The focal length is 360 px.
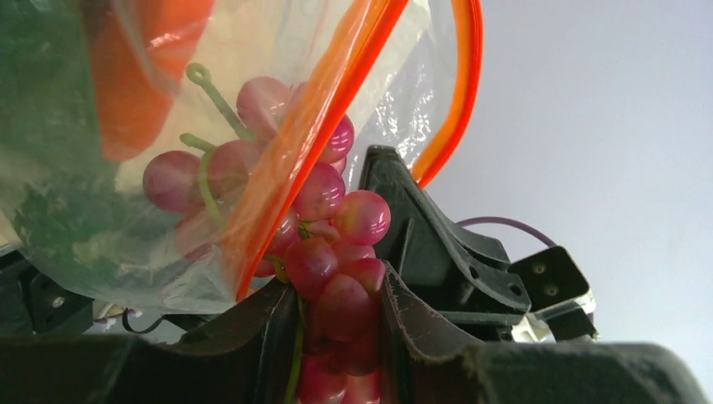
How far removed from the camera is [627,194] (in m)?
0.505

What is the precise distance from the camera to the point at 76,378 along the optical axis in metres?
0.031

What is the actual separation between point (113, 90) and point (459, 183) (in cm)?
50.1

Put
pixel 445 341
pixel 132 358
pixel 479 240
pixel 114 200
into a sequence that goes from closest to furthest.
pixel 132 358 → pixel 445 341 → pixel 114 200 → pixel 479 240

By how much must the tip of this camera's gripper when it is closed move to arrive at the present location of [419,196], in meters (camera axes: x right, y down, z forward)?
(0.033, -0.028, 0.014)

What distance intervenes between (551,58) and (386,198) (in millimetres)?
426

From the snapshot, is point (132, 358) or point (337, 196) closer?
point (132, 358)

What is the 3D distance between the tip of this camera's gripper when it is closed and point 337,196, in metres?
0.043

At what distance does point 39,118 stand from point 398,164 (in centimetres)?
13.4

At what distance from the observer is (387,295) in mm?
101

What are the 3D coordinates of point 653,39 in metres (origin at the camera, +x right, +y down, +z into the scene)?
(0.351, -0.196, 0.430)

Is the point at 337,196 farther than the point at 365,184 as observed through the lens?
No

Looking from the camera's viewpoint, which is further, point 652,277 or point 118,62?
point 652,277

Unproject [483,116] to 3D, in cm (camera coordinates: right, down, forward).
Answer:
(17.4, -12.4, 51.7)

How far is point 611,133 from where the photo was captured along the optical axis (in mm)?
481

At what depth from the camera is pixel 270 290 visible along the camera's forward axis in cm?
10.2

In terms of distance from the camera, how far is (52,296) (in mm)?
298

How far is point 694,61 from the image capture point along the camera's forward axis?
1.405ft

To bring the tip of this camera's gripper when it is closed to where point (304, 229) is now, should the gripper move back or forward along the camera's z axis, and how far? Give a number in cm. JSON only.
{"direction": "back", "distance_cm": 3.0}

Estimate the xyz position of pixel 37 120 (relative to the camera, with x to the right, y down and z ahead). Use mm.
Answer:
(-115, -29, 128)

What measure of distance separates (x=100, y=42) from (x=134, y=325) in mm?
374

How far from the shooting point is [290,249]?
11.3 cm

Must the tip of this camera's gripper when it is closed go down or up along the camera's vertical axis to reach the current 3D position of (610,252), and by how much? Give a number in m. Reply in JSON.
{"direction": "down", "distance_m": 0.049}

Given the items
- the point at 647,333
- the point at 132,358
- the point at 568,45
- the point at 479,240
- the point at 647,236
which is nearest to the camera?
the point at 132,358

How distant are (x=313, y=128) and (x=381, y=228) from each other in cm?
3.8

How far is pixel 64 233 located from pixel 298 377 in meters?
0.123

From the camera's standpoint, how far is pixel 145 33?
0.400ft
